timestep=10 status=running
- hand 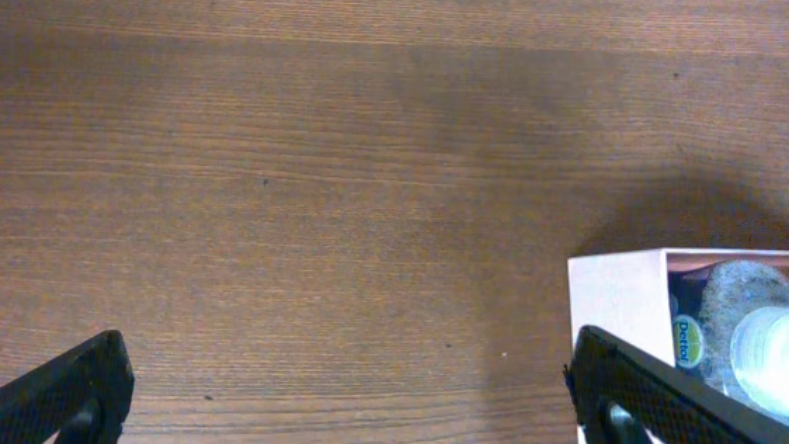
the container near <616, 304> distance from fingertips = 213 millimeters
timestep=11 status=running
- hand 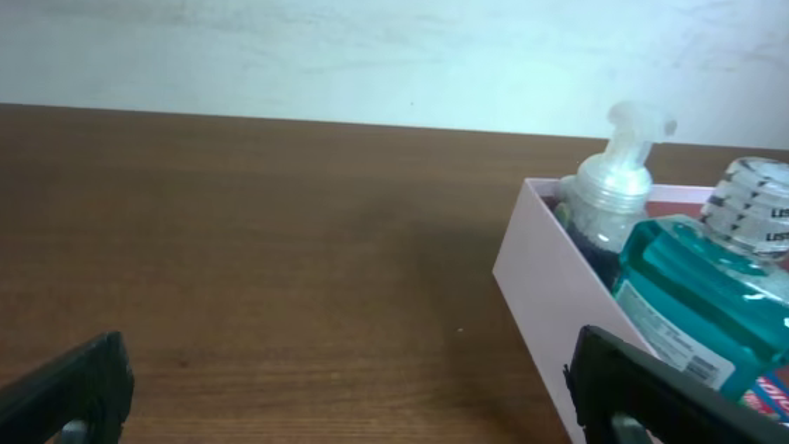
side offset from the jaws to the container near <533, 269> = 125 millimeters right
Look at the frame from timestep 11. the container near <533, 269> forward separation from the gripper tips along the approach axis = 193 millimeters
